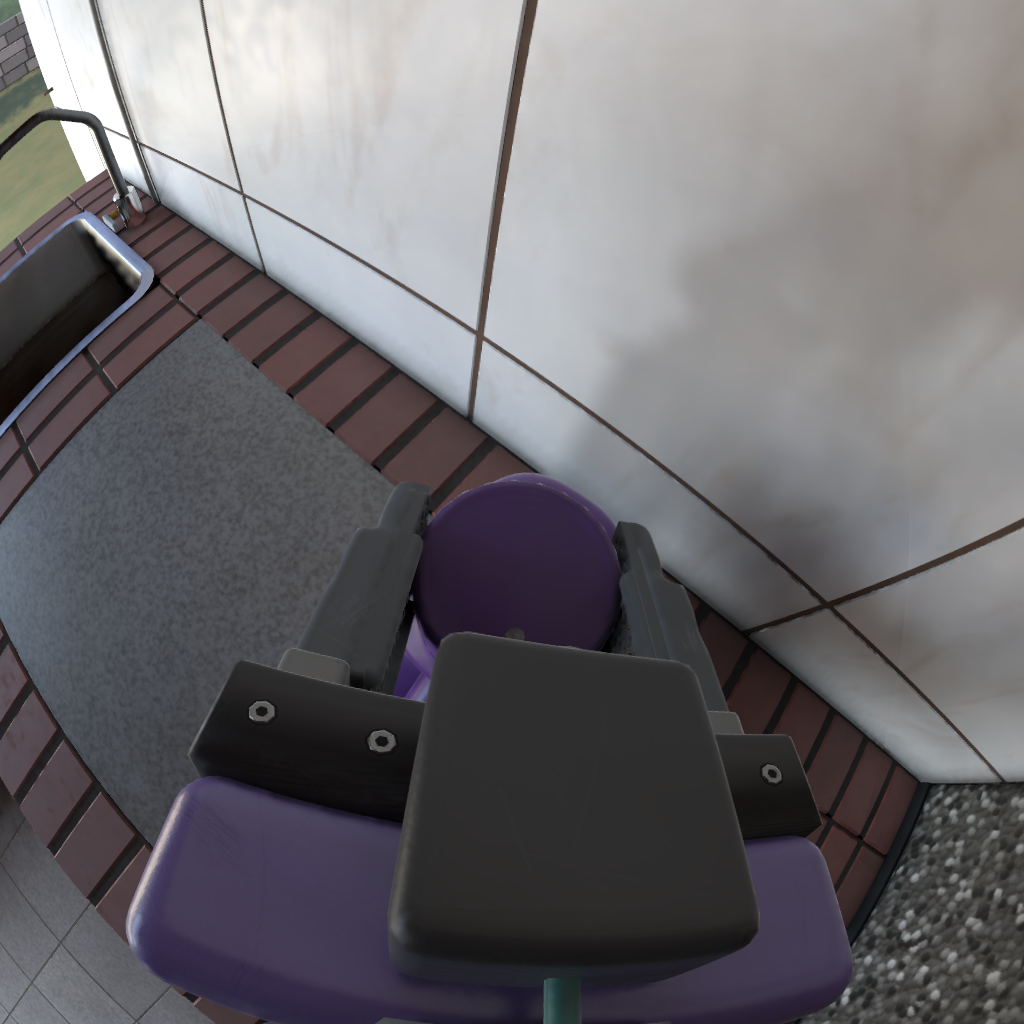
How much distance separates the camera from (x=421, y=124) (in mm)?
236

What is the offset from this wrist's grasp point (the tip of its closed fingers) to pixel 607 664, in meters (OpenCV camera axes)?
(0.009, 0.008, -0.104)

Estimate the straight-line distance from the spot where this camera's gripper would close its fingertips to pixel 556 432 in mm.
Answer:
260

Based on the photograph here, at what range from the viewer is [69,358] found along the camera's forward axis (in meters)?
0.440

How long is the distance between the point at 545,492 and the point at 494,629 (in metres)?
0.040

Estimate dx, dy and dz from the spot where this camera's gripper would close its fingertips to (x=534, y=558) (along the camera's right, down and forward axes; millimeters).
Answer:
(4, 3, -26)

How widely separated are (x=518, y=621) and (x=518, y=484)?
38 millimetres

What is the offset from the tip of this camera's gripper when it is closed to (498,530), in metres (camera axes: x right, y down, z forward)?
(-0.005, -0.004, -0.024)

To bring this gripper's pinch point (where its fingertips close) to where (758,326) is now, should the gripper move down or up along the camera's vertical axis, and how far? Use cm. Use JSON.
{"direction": "up", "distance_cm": 9.9}

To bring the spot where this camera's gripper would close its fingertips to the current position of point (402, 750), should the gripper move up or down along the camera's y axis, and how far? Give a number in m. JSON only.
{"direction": "down", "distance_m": 0.024}

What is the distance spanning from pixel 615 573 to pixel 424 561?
0.051 meters

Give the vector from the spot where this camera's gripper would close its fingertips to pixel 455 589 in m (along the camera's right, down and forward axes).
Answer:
(-0.016, 0.011, -0.031)

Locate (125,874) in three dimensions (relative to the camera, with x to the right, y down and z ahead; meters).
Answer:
(-0.341, 0.320, 0.270)

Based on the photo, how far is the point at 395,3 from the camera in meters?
0.169

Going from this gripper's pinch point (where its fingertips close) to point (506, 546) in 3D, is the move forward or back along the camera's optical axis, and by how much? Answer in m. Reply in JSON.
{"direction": "back", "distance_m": 0.025}

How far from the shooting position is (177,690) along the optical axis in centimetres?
34.6

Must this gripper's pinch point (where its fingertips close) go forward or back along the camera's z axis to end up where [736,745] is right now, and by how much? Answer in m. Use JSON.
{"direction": "back", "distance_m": 0.086}

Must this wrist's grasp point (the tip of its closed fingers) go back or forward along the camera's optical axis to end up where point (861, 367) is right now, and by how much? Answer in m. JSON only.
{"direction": "forward", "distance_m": 0.032}

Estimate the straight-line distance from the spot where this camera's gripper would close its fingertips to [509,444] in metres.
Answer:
0.321

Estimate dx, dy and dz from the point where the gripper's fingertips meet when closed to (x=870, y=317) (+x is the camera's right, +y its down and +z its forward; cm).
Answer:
(15.4, -9.3, 1.2)
